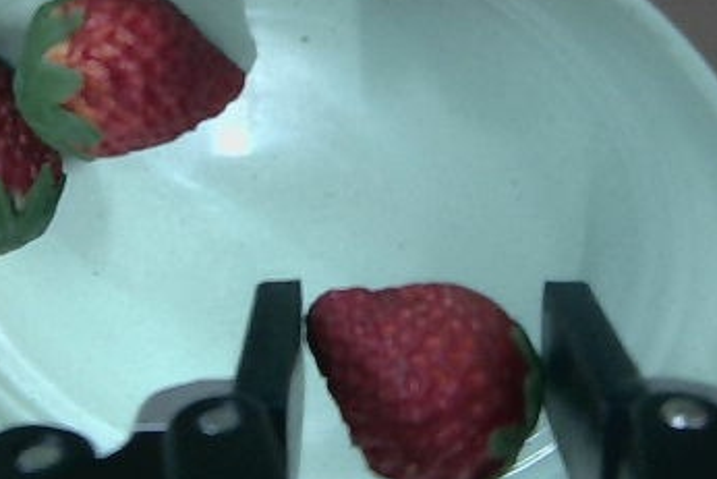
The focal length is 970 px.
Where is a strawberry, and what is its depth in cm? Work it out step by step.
Location: (434, 376)
Edges: (344, 418), (525, 335)
Size in the image = √((525 - 344)² + (418 - 335)²) = 199 px
Physical size ≈ 2.8 cm
Distance from the camera = focal length · physical size / size in the image = 970 · 2.8 / 199 = 13.6 cm
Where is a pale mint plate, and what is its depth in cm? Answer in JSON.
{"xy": [467, 110], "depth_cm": 17.8}
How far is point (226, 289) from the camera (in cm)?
20.7
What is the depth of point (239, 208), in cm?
19.6
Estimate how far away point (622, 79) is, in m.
0.162
